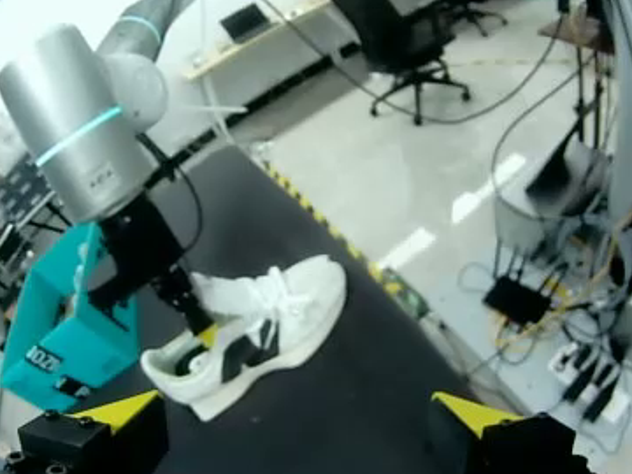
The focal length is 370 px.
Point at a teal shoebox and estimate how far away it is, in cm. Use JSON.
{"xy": [62, 339], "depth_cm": 52.7}
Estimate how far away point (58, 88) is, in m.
0.242
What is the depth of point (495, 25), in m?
2.582
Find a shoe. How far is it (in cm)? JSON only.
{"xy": [292, 308], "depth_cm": 44.9}
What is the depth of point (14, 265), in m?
2.319
